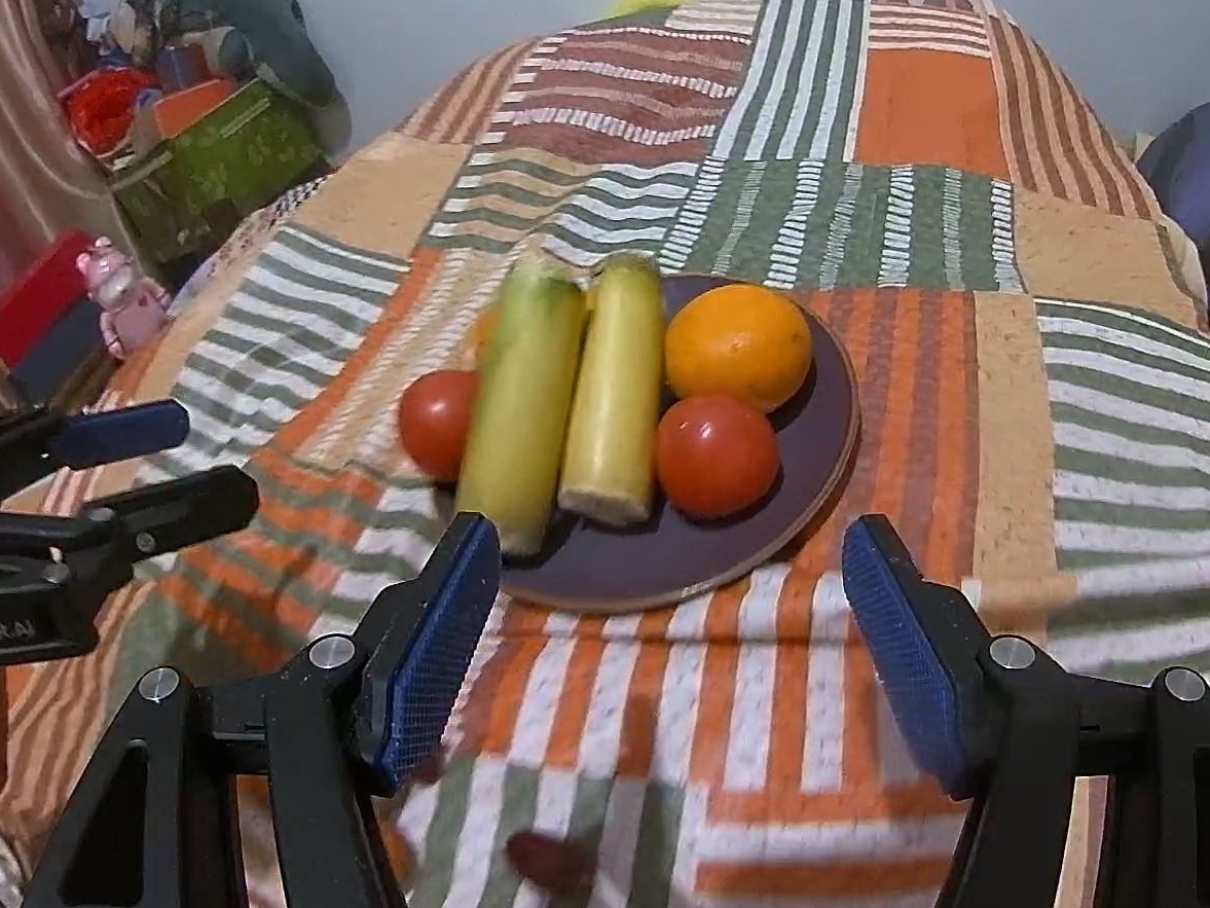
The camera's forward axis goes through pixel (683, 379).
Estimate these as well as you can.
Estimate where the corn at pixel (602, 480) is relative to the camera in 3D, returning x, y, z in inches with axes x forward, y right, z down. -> (9.2, -0.9, 1.6)
